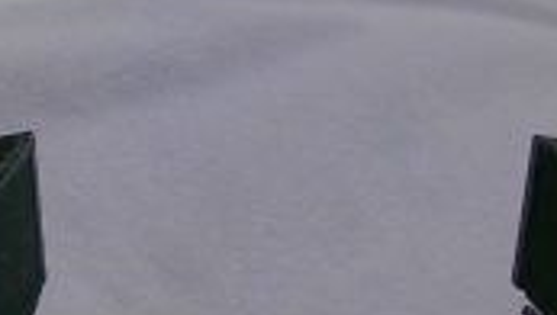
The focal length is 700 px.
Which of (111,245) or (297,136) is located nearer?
(111,245)

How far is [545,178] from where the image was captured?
0.098 meters

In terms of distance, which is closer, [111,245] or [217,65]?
[111,245]

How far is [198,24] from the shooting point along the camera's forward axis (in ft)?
0.780

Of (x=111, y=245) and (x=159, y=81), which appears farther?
(x=159, y=81)

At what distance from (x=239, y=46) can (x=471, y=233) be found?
0.097 metres

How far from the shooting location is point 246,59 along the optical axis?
9.44 inches

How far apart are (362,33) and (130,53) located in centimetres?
10.0

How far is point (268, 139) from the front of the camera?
0.218m

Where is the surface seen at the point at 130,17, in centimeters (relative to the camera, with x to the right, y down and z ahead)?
(-4.9, -4.7, 22.7)

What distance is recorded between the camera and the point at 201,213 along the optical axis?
7.48 inches

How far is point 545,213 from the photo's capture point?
0.098 meters

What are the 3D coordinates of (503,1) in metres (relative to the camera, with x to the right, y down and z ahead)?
(0.103, -0.072, 0.331)

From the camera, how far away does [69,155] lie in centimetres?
18.6

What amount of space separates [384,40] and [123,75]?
0.113 meters

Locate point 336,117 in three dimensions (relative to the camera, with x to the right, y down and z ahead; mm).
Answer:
(19, -14, 237)

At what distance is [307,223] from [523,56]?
0.492 ft

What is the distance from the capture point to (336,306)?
187 mm

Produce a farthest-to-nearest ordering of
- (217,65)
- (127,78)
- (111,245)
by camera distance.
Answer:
1. (217,65)
2. (127,78)
3. (111,245)

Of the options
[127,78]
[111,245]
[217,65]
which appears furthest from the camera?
[217,65]

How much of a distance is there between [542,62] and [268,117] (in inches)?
5.56

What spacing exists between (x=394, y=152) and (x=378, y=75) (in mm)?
38

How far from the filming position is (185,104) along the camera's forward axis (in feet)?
0.711
